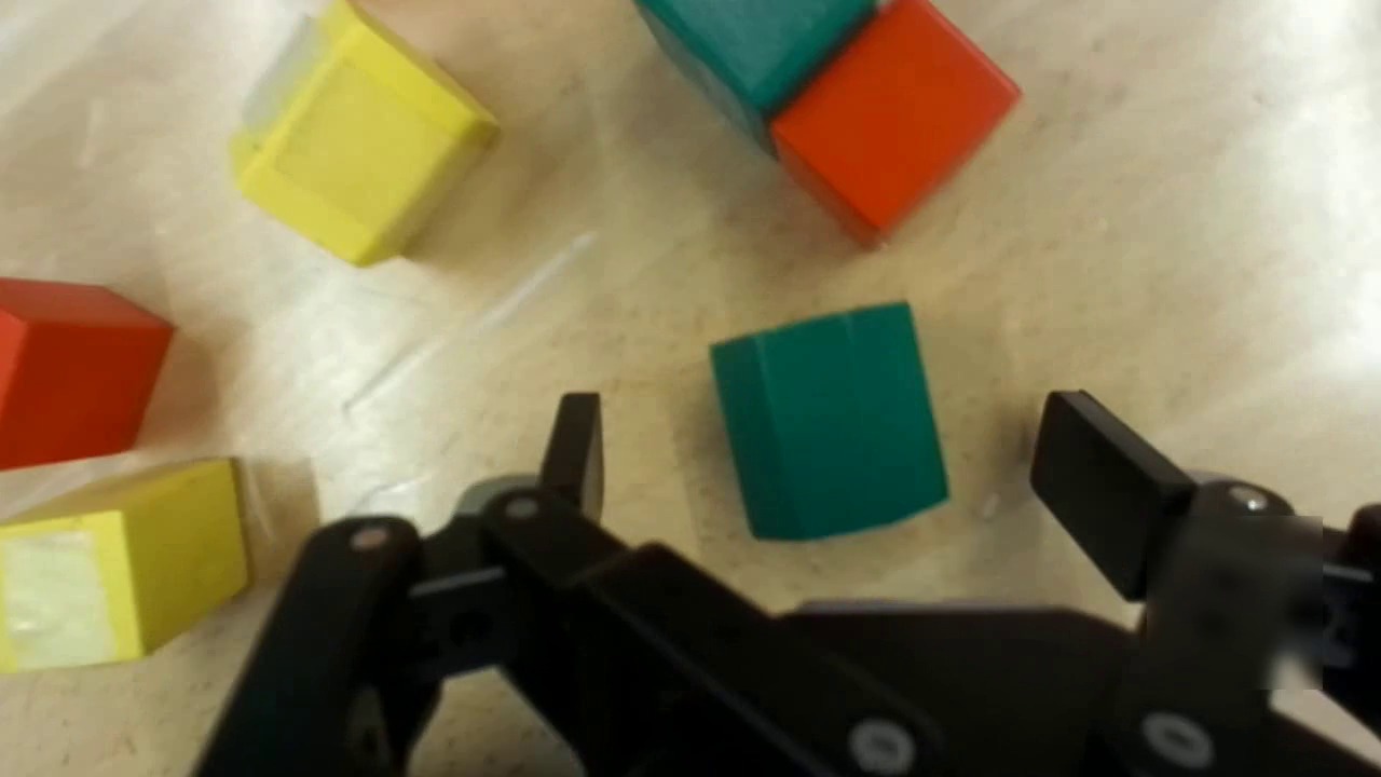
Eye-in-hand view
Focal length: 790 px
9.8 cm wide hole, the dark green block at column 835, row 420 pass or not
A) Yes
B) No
A
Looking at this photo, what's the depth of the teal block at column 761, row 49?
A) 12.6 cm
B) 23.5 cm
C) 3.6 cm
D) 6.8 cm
A
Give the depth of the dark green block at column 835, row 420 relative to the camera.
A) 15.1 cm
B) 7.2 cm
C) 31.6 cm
A
